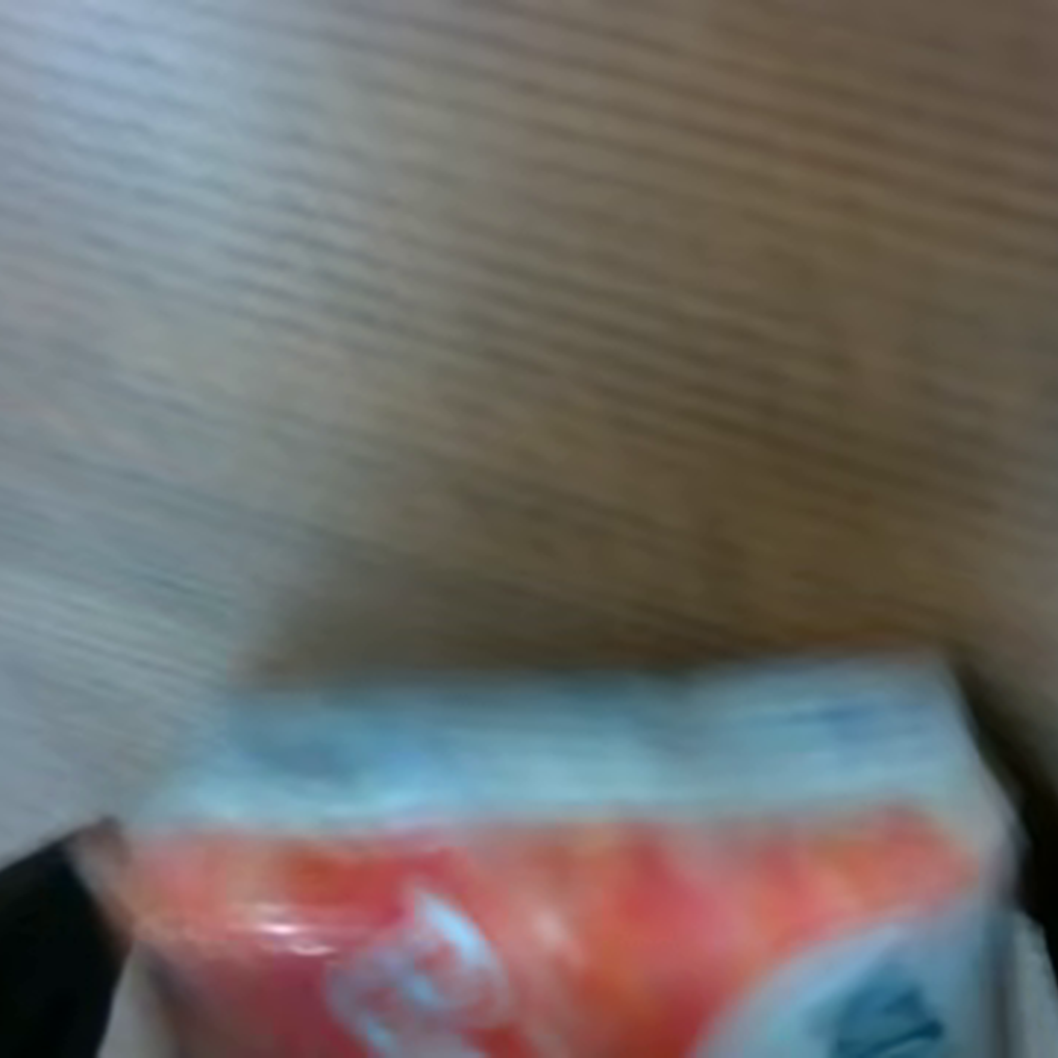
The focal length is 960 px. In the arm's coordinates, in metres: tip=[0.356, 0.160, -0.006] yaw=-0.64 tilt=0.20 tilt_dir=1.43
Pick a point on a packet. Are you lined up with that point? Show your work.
Packet: at (559, 886)
Spot straight below the gripper: (591, 875)
Gap right in the image ≈ 0.000 m
Gap up in the image ≈ 0.012 m
Image right, in the arm's axes = (cos(yaw), sin(yaw)) = (cos(-0.64), sin(-0.64)) = (0.802, -0.597)
Image up, in the arm's axes = (-sin(yaw), cos(yaw)) = (0.597, 0.802)
Move = gap right · image right + gap up · image up = 0.000 · (0.802, -0.597) + 0.012 · (0.597, 0.802) = (0.007, 0.010) m
Goal = tip + move = (0.356, 0.160) + (0.007, 0.010) = (0.363, 0.170) m
Distance to move = √(0.007² + 0.010²) = 0.012 m
Lined up (within 0.02 m)? 0.012 < 0.02, so yes
